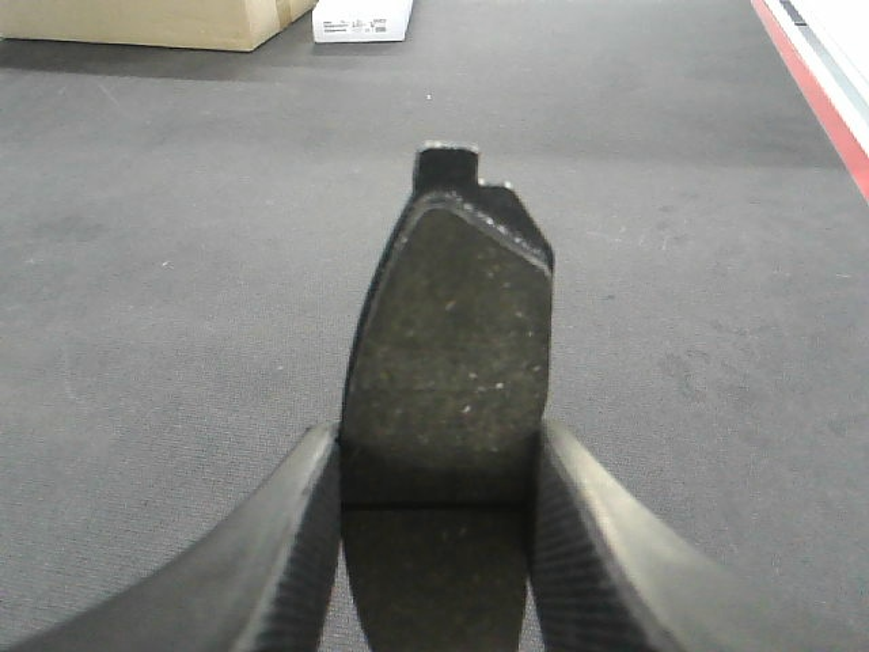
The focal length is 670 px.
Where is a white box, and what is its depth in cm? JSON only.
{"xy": [342, 21], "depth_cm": 101.9}
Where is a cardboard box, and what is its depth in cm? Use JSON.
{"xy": [173, 23], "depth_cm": 101.4}
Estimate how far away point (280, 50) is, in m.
1.019
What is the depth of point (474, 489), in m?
0.122
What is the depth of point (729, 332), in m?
0.487
